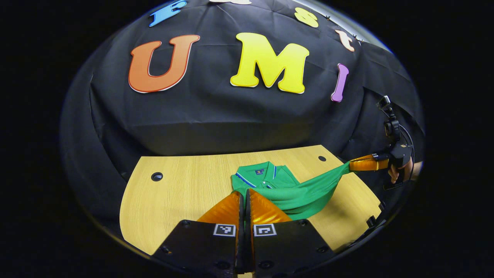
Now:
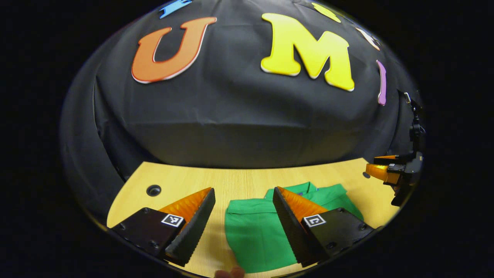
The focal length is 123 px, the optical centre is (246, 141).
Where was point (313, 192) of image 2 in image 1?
[272, 168]
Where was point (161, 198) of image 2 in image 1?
[164, 181]
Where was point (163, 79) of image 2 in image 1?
[157, 90]
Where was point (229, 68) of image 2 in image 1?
[208, 83]
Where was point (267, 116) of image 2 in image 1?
[234, 116]
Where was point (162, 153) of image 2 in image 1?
[157, 147]
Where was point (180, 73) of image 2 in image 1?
[171, 86]
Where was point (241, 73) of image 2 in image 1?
[216, 87]
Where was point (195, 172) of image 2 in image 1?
[185, 159]
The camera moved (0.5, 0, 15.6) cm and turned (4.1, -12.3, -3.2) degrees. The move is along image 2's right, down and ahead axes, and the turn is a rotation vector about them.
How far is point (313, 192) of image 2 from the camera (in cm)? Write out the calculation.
Match in image 1: (272, 168)
Lens distortion: too large to triangulate
Depth by eye ≈ 28.6 cm
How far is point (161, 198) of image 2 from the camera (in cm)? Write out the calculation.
Match in image 1: (164, 181)
Lens distortion: too large to triangulate
Depth by eye ≈ 24.2 cm
